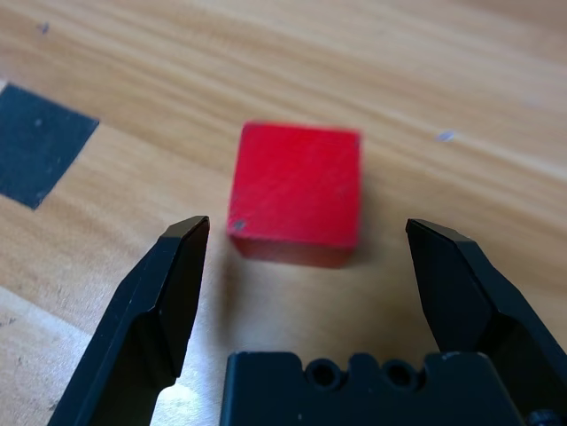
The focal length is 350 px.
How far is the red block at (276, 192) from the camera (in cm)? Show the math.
True size ≈ 4.1 cm
Opposite edges: (232, 189), (359, 200)
Size in pixels = √((359 − 232)² + (200 − 189)²) = 127 px
Depth = focal length × true size / size in pixels = 350 × 4.1 / 127 = 11.3 cm
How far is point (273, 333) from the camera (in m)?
0.136
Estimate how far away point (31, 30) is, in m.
0.204
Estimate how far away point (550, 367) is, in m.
0.066
